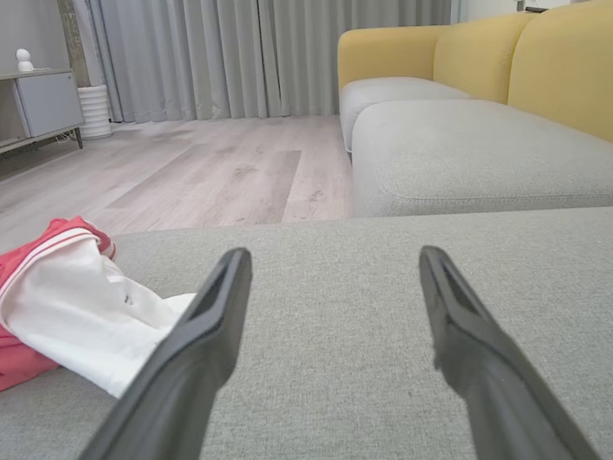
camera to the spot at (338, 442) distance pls It's about 21 centimeters away.
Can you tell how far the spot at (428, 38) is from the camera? 263 centimeters, roughly.
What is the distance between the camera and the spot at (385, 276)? It's about 34 centimeters away.
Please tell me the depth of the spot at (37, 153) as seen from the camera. It's roughly 275 centimeters from the lens.
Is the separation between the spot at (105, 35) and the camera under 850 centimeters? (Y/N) Y
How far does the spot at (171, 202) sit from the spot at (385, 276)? Approximately 153 centimeters.
